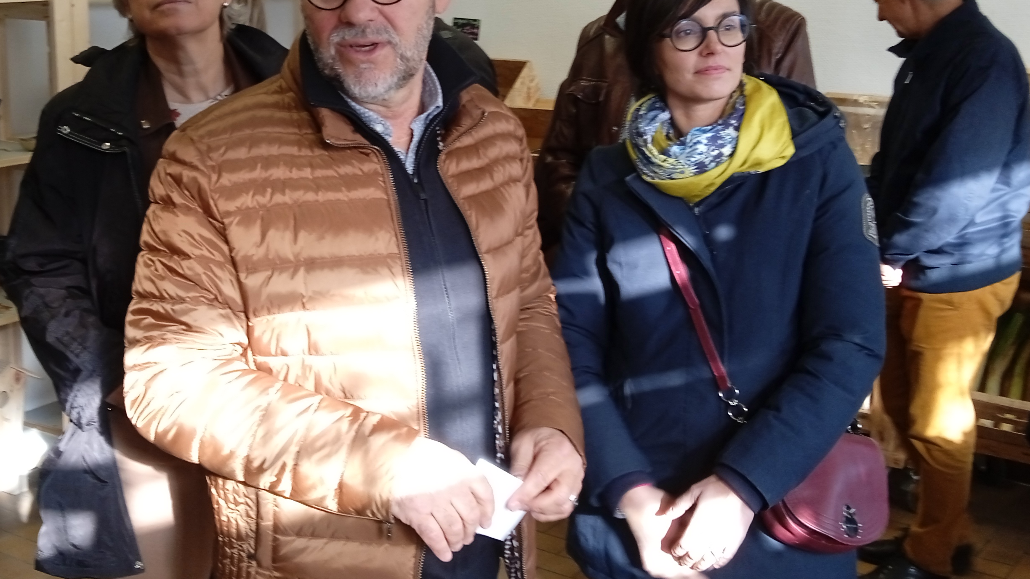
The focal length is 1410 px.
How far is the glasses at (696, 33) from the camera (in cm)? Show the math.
Edges: (666, 35), (752, 27)
Real size ≈ 13.0 cm
Size in pixels = √((752 - 666)² + (35 - 27)²) = 86 px
Depth = focal length × real size / size in pixels = 1410 × 13.0 / 86 = 213.1 cm
